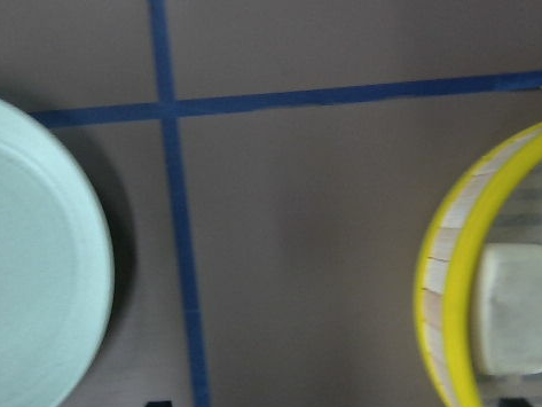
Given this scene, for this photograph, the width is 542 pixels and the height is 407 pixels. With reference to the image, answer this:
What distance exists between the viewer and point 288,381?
30.6 cm

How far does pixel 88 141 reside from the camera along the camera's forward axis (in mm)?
312

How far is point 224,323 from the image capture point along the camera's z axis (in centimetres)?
30.7

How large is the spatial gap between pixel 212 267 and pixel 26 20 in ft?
0.59

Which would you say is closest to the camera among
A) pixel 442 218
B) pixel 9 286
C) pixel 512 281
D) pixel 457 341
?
pixel 457 341

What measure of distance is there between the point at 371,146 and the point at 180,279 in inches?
5.35

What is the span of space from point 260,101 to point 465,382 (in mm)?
186

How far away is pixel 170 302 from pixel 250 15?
17.3 centimetres

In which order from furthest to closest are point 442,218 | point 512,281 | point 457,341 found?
point 442,218
point 512,281
point 457,341

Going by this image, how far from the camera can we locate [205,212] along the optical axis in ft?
1.02

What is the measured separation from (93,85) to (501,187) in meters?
0.23

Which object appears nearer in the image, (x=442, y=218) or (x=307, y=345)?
(x=442, y=218)

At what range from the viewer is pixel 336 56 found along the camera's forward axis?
0.31 m

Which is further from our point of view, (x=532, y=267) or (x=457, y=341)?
(x=532, y=267)

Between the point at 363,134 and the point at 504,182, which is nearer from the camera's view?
the point at 504,182

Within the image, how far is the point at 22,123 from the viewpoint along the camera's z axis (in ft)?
0.98

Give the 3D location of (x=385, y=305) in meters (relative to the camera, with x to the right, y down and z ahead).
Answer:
(0.067, 0.060, 0.306)

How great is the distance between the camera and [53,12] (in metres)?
0.32

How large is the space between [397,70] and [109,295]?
210mm

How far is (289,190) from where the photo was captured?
0.31 metres

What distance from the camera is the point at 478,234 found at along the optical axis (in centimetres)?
23.0

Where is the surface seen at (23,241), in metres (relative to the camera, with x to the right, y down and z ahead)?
(-0.140, 0.022, 0.306)

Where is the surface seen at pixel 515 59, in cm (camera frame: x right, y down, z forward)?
(14.5, -8.6, 31.2)
